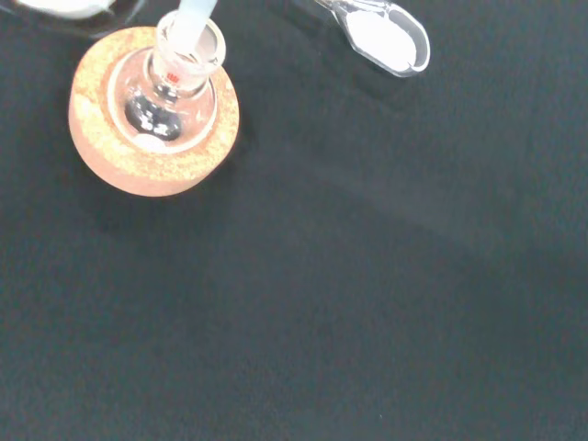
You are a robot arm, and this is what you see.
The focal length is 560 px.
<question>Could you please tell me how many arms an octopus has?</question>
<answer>An octopus has eight arms.</answer>
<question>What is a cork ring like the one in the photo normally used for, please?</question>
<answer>It is normally used to hold a round-bottomed flask upright and steady.</answer>
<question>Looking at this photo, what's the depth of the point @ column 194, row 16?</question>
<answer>8.0 inches from the camera.</answer>
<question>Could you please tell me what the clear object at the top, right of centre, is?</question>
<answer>A scoop or spoon</answer>
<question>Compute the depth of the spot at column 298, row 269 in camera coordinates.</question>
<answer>I'd estimate 12.4 inches.</answer>
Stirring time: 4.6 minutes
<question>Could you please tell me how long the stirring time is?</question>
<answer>The stirring time is 4.6 minutes.</answer>
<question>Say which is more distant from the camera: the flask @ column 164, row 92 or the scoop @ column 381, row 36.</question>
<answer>The scoop is further.</answer>
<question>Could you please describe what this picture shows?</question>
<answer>A glass flask sits in a round cork ring on a dark surface, with a clear scoop holding something white at the top and part of a clear dish in the top-left corner.</answer>
